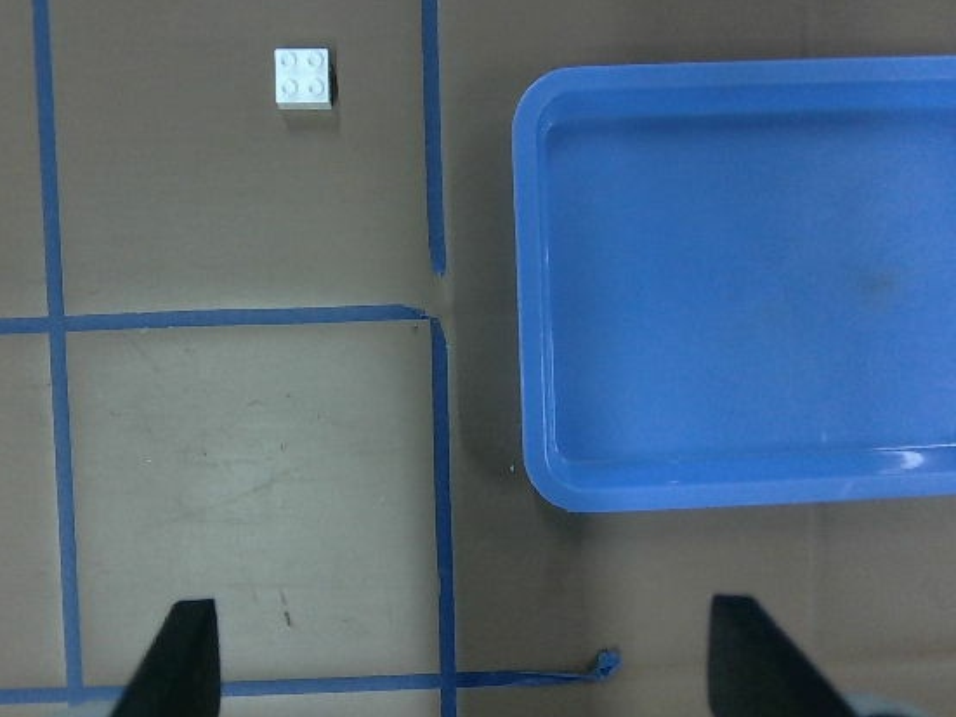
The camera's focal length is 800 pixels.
Input: how far is the tray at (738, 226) in front of gripper along the direction its pointing
Use inches. Roughly is fine. Number only.
Output: 14
Input: wrist camera: gripper needs up or down to point at the tray?
Output: up
Input: From the jaws, how far left or right is the tray (inches)? Roughly is fine.
Output: 8 right
